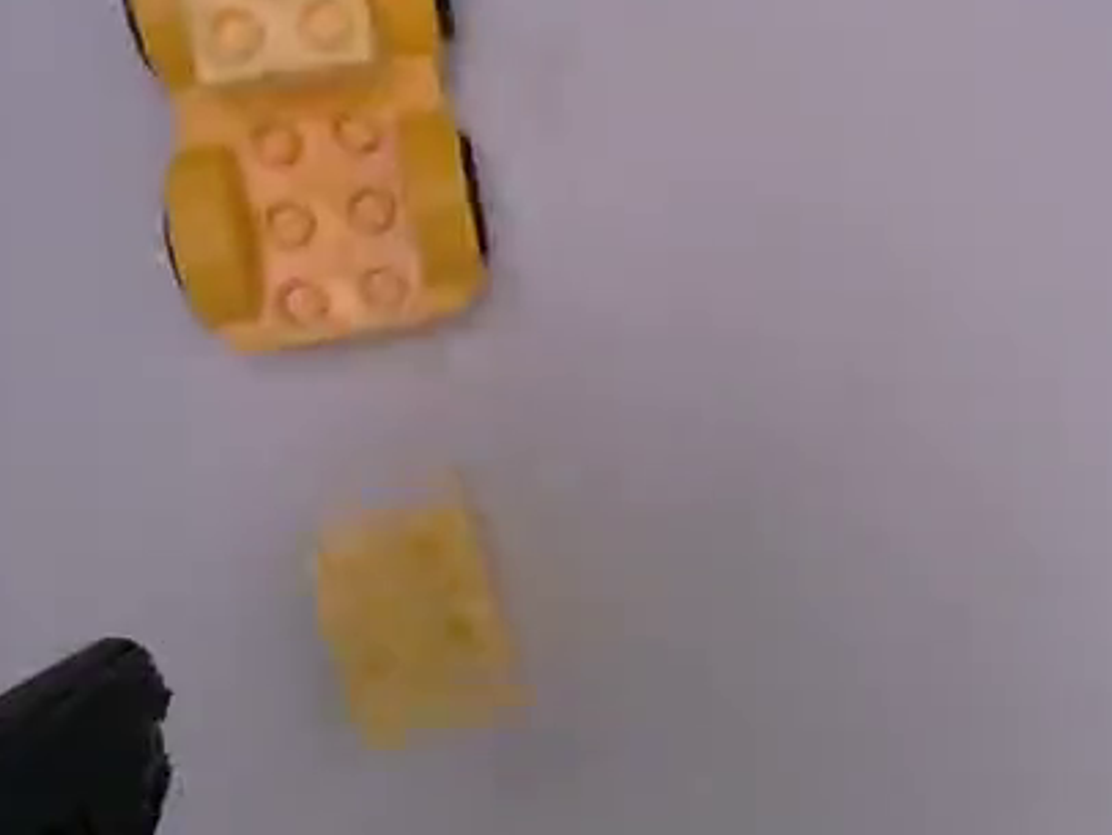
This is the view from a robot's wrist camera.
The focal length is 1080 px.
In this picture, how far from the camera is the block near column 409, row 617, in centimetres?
20.8
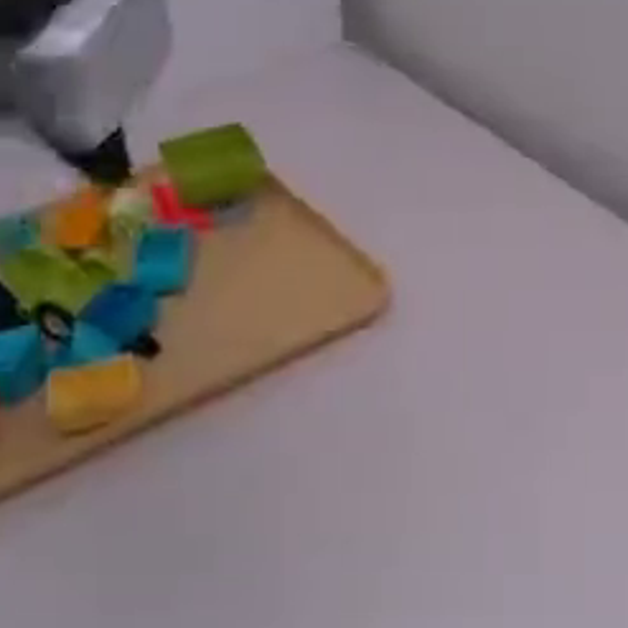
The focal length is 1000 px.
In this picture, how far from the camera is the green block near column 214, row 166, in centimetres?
71.1
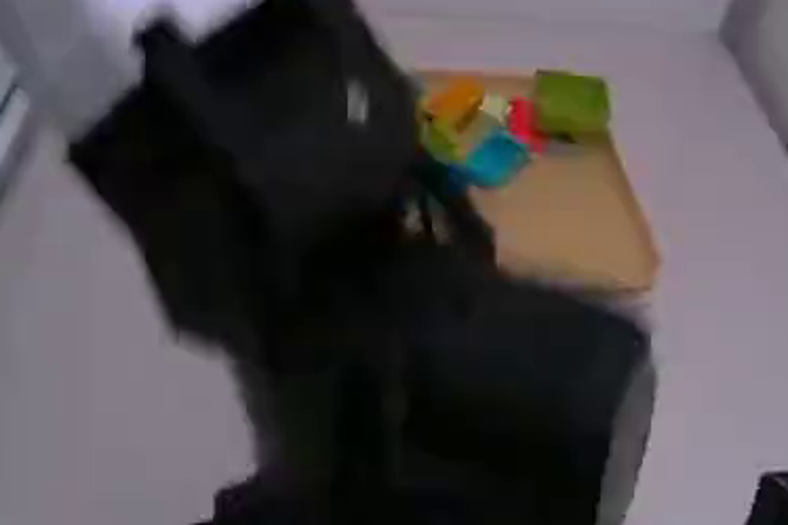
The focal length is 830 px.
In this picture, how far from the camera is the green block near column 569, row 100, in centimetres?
72.0
